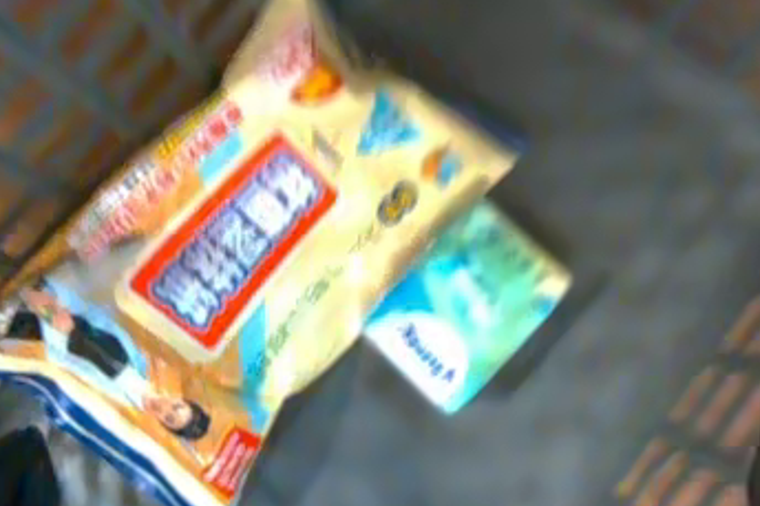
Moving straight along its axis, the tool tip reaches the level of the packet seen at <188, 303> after 166 millimetres.
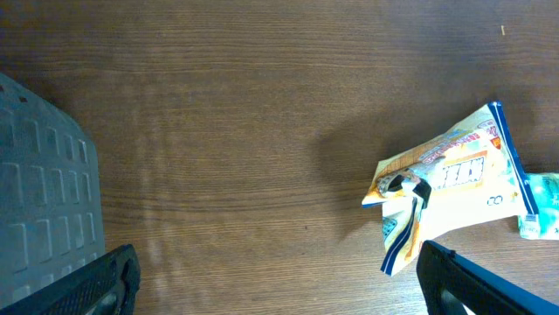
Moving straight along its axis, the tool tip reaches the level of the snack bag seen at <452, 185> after 185 millimetres.
